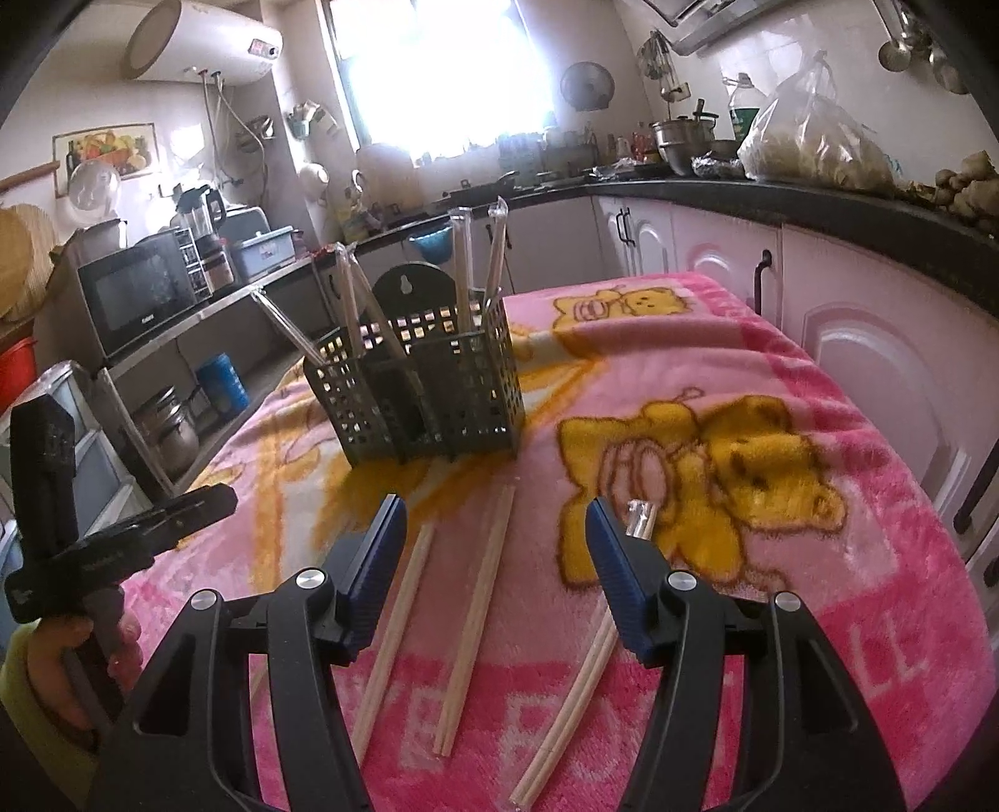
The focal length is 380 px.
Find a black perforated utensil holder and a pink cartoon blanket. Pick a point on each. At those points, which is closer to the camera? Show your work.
Black perforated utensil holder: pixel (469, 398), depth ≈ 30.0 cm
Pink cartoon blanket: pixel (660, 393), depth ≈ 33.6 cm
Comparison: 30.0 < 33.6
Answer: black perforated utensil holder
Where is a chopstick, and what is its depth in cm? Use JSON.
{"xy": [469, 641], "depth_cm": 18.5}
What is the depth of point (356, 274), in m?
0.331
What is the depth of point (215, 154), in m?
1.160
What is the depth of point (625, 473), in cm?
26.6
